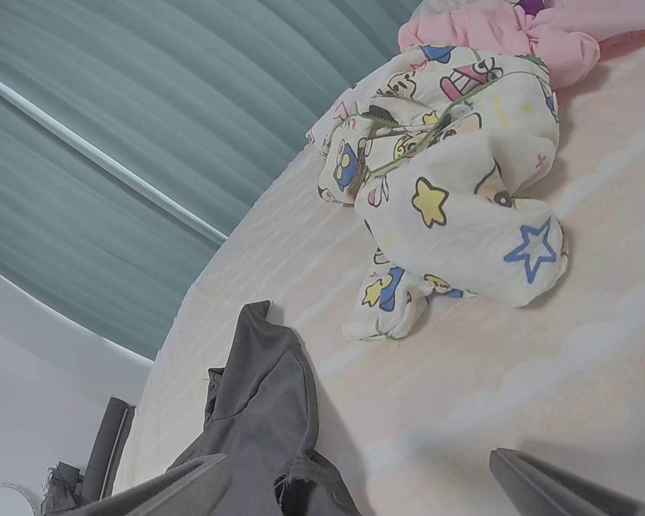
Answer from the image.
Measure how far the spot at x=200, y=180 and the spot at x=244, y=82 are from each other. I need it in feet. Leave out the unit.
1.8
How far into the scene is the spot at x=278, y=67, counting from the camera, in feet? Leave out the unit.
4.0
Estimate how far from the lens the spot at x=201, y=279 is. I need it in feet. Leave out the unit.
4.2
Using depth, how far is the spot at x=429, y=340 from the spot at x=278, y=67, in feet? Leave out the unit.
4.7
Find the distance between the spot at x=193, y=295 and the spot at x=449, y=238. I need it in feet. Leave out the unit.
4.1
Which lies at the greater depth: the spot at x=244, y=82 or the spot at x=200, y=180?
spot at x=200, y=180
Can you tell how far the spot at x=449, y=238 is from the camera, in feet? Leave out the unit.
0.4
Depth estimate for the spot at x=429, y=340, please. I need it in feet. Leave out the unit.
0.5
